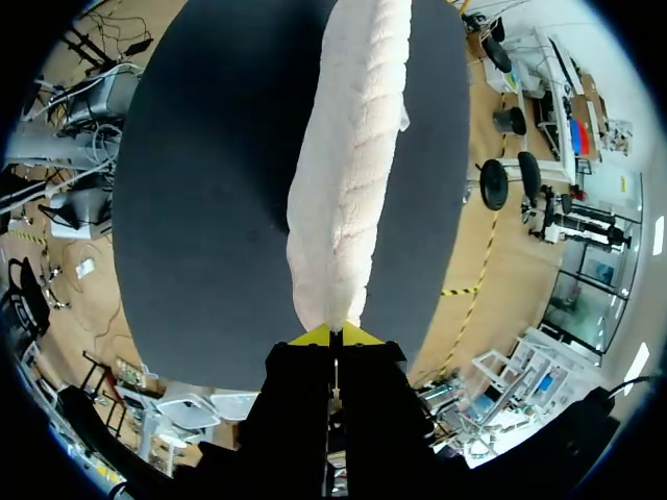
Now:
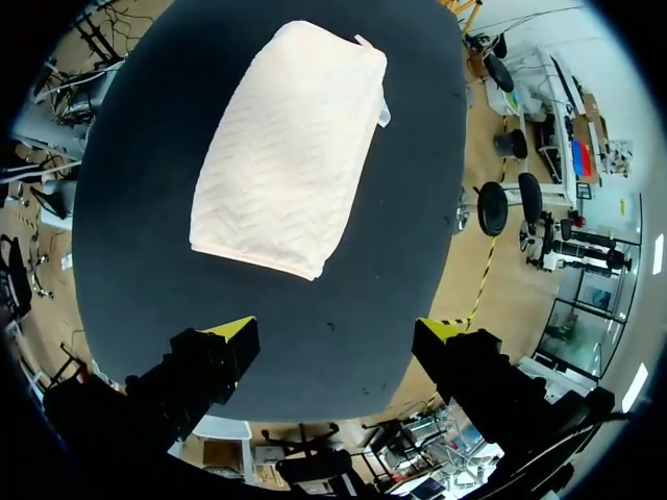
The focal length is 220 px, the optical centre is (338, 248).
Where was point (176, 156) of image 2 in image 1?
[225, 165]
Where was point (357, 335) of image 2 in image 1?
[389, 304]
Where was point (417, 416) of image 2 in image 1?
[431, 384]
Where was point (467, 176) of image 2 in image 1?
[468, 153]
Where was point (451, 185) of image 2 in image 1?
[459, 173]
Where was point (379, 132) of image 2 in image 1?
[400, 136]
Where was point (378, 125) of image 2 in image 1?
[399, 130]
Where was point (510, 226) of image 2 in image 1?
[511, 200]
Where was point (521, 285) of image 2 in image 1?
[524, 256]
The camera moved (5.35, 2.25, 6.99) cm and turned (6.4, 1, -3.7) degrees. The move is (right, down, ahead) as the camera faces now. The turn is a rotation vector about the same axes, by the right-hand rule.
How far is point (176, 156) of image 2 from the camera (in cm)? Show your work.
In image 1: (225, 165)
Lens distortion: too large to triangulate
Estimated depth ≈ 21.7 cm
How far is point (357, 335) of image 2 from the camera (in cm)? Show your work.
In image 1: (389, 304)
Lens distortion: small
With the camera's turn undone = (389, 304) rotated by (-6.4, -1, 3.7) degrees = (382, 334)
Parallax in x = 382 - 357 = 25 px
Pixels from centre = 382 - 338 = 44 px
Depth = (focal length · move right - pixels from centre · move ahead) / parallax = (220 · 5.35 - 44 · 6.99) / 25 = (1177 - 307.56) / 25 = 869.44 / 25 = 34.8 cm
